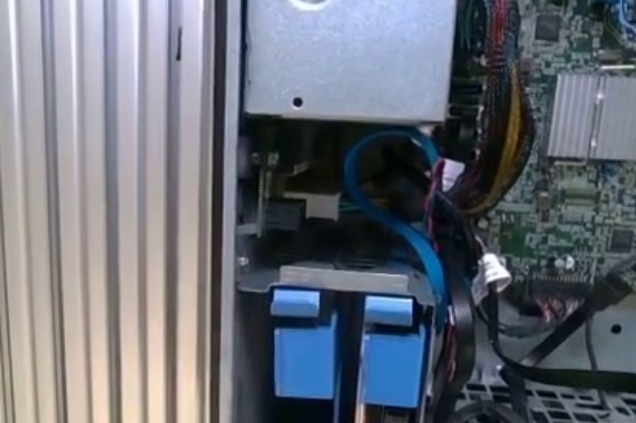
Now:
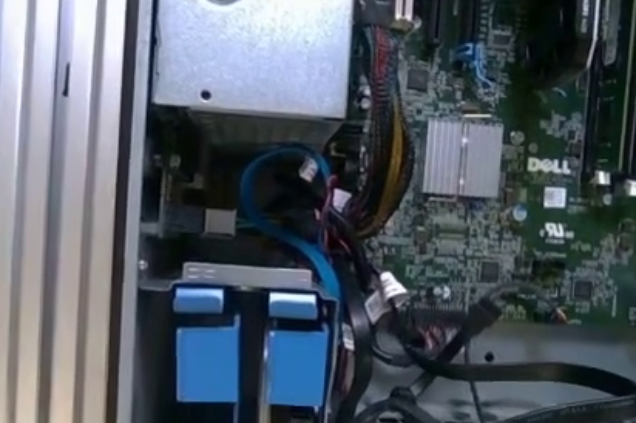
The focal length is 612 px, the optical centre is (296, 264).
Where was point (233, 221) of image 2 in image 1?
[337, 205]
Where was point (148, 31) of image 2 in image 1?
[238, 39]
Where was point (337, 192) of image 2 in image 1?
[447, 166]
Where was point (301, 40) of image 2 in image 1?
[398, 38]
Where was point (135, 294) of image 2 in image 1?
[232, 298]
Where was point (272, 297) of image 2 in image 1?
[368, 300]
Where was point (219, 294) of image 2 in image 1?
[316, 297]
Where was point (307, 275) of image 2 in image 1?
[404, 280]
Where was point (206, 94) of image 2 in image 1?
[298, 102]
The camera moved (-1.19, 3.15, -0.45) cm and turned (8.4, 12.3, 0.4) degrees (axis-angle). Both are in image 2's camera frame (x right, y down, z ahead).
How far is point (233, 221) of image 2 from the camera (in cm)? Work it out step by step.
Match in image 1: (337, 205)
Lens distortion: small
With the camera's turn undone = (337, 205) rotated by (-8.4, -12.3, -0.4) degrees = (205, 295)
Parallax in y = 295 − 221 = 74 px
Pixels from centre = 295 − 264 = 31 px
Depth = (focal length × move down − pixels from centre × move ahead) ÷ parallax = (612 × 3.15 − 31 × (-0.45)) ÷ 74 = (1927.8 − (-13.95)) ÷ 74 = 1941.75 ÷ 74 = 26.2 cm
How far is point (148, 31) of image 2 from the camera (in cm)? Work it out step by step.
Match in image 1: (238, 39)
Lens distortion: small
With the camera's turn undone = (238, 39) rotated by (-8.4, -12.3, -0.4) degrees = (105, 130)
Parallax in y = 130 − 31 = 99 px
Pixels from centre = 130 − 264 = -134 px
Depth = (focal length × move down − pixels from centre × move ahead) ÷ parallax = (612 × 3.15 − (-134) × (-0.45)) ÷ 99 = (1927.8 − 60.3) ÷ 99 = 1867.5 ÷ 99 = 18.9 cm
